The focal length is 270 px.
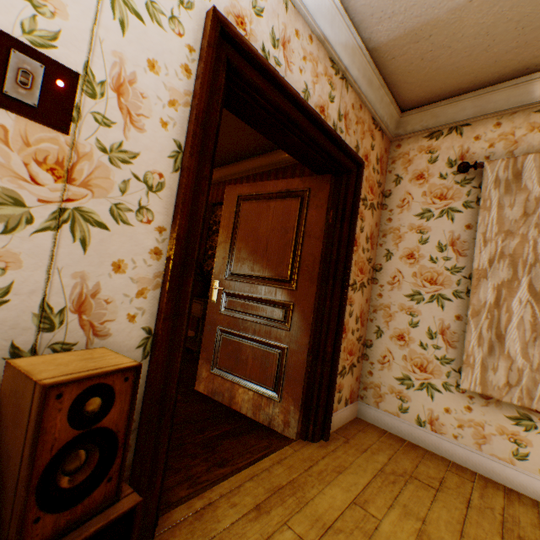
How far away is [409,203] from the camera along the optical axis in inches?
108

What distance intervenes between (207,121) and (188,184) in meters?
0.34

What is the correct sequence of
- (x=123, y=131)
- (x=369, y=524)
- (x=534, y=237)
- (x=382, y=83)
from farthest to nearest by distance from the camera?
1. (x=382, y=83)
2. (x=534, y=237)
3. (x=369, y=524)
4. (x=123, y=131)

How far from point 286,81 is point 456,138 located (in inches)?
75.8

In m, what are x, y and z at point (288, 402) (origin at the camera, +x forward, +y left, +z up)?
(2.30, -0.15, -1.13)

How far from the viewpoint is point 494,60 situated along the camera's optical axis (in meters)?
2.09

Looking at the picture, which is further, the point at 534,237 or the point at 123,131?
the point at 534,237

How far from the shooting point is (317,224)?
235 centimetres

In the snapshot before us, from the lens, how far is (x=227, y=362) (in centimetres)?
271

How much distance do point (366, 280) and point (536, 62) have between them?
6.93ft

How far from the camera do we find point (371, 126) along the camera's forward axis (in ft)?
8.54

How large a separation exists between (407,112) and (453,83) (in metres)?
0.44

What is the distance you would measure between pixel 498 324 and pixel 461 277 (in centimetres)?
46

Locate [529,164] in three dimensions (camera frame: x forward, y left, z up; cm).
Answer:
(209, -201, 81)

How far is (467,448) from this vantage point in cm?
220

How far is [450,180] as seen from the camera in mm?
2533

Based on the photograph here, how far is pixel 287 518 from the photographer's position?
146 centimetres

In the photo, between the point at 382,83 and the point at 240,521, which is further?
the point at 382,83

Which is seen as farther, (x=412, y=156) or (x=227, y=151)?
(x=227, y=151)

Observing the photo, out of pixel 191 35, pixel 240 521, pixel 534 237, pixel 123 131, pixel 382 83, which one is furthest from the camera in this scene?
pixel 382 83

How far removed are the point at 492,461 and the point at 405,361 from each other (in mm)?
888

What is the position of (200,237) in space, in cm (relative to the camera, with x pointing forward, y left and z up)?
(131, 34, 16)

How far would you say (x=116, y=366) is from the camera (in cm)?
75
